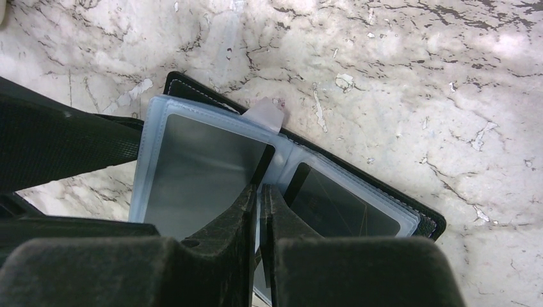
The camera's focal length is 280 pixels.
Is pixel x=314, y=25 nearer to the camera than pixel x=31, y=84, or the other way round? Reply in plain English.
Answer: Weighing pixel x=31, y=84 against pixel x=314, y=25 for camera distance, the nearer is pixel x=314, y=25.
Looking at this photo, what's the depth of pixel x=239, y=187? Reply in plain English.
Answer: In this image, the depth of pixel x=239, y=187 is roughly 153 millimeters.
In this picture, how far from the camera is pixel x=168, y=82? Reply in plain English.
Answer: The distance between the lens and pixel x=168, y=82 is 161 millimeters.
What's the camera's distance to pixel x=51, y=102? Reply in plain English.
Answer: Pixel x=51, y=102 has a depth from the camera of 116 millimeters.
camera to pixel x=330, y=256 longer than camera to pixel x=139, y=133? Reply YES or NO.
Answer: NO
